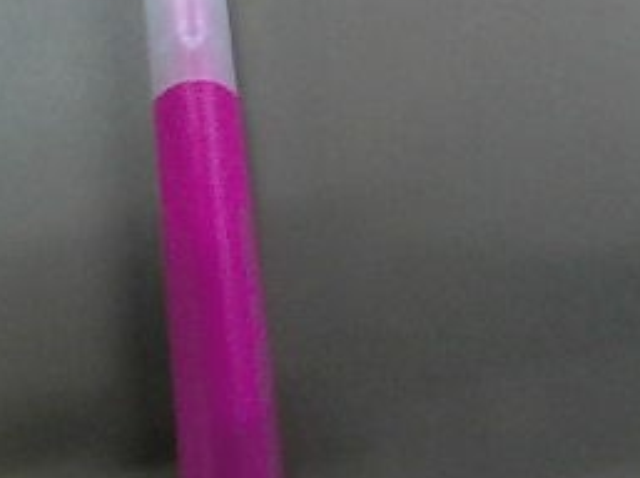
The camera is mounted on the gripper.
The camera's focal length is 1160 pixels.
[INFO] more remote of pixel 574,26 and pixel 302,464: pixel 574,26
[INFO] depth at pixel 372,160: 0.211 metres
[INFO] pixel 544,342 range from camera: 0.202 metres
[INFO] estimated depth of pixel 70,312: 0.197 metres
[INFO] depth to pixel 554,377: 0.200 metres
